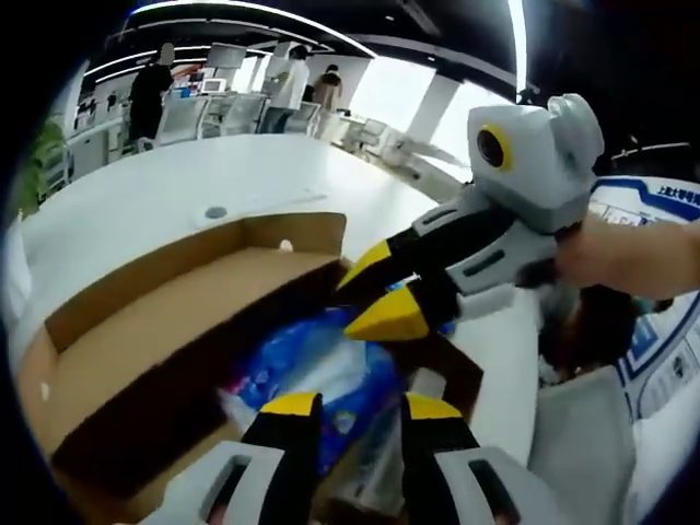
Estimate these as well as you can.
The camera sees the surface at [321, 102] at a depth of 233 centimeters.
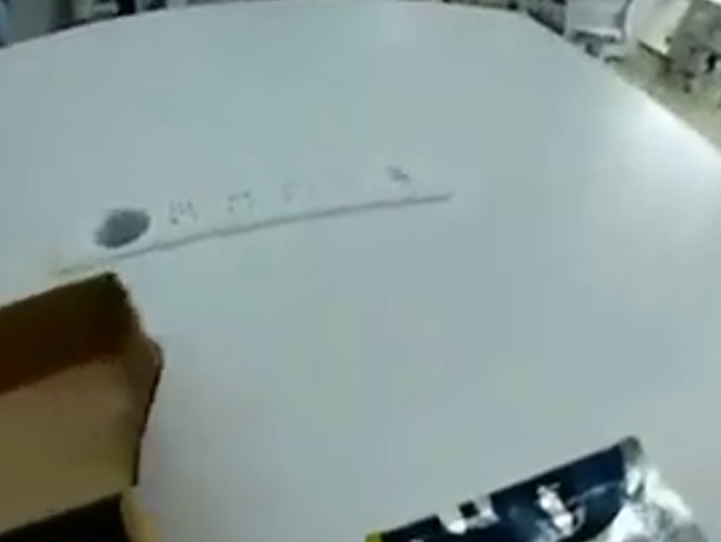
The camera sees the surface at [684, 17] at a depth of 362 centimeters.
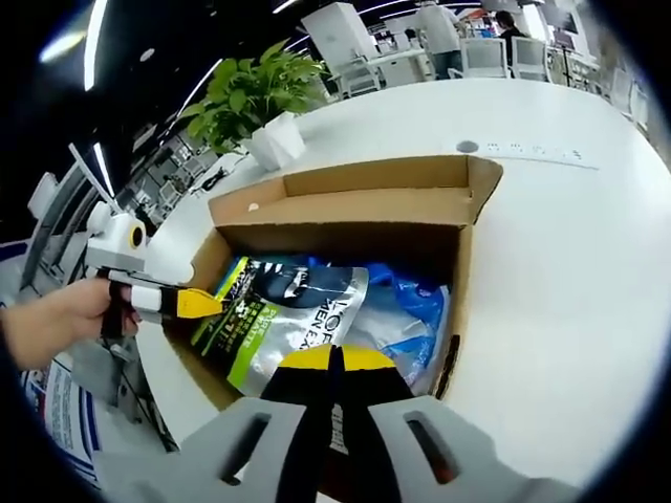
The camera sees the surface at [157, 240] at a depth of 92 centimeters.
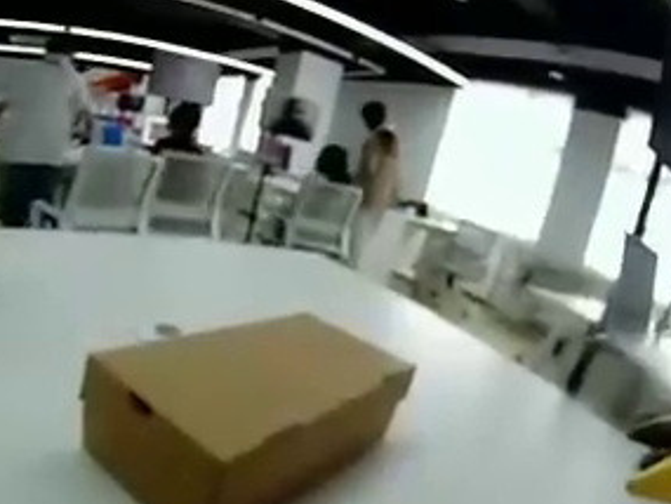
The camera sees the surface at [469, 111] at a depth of 540 centimeters.
